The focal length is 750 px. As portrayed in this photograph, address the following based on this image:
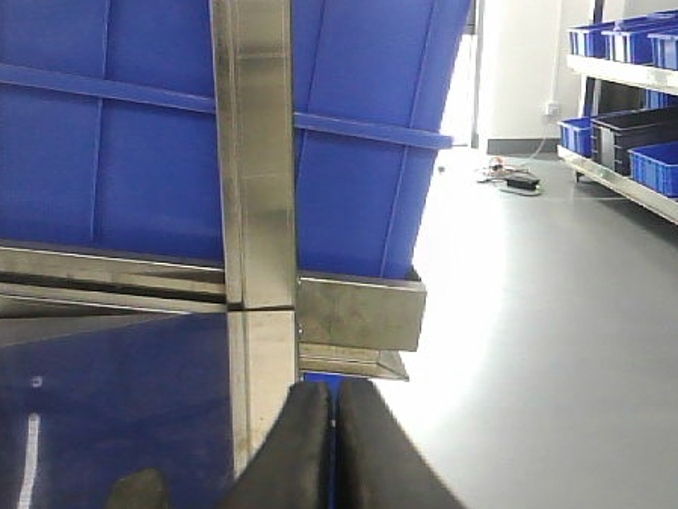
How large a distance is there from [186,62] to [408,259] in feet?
0.96

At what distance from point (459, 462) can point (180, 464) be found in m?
1.62

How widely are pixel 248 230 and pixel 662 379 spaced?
6.772 ft

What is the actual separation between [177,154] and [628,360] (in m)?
2.12

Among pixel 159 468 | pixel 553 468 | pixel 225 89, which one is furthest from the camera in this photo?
pixel 553 468

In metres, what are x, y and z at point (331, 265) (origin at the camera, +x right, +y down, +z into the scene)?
(-0.008, 0.011, 0.759)

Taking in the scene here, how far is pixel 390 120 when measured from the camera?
28.29 inches

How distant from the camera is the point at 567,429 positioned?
2.09m

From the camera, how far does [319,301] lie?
723 millimetres

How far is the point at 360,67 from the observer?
2.293 ft

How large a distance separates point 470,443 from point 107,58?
5.334 ft

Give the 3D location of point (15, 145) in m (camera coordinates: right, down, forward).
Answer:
(-0.299, -0.101, 0.690)

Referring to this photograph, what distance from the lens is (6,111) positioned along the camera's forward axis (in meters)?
0.68

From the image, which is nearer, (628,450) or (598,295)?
(628,450)

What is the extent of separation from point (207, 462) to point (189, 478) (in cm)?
1.7

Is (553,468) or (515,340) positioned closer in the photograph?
(553,468)

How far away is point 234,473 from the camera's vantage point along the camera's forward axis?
16.66 inches

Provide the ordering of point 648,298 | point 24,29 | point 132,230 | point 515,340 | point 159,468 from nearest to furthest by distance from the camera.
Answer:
point 159,468
point 24,29
point 132,230
point 515,340
point 648,298

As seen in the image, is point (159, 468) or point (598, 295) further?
point (598, 295)

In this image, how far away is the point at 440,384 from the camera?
2.33 metres

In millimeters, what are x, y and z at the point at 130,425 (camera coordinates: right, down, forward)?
(-131, 107, 469)

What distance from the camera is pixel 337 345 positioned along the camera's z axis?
0.74 metres

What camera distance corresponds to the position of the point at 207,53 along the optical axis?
0.68 m
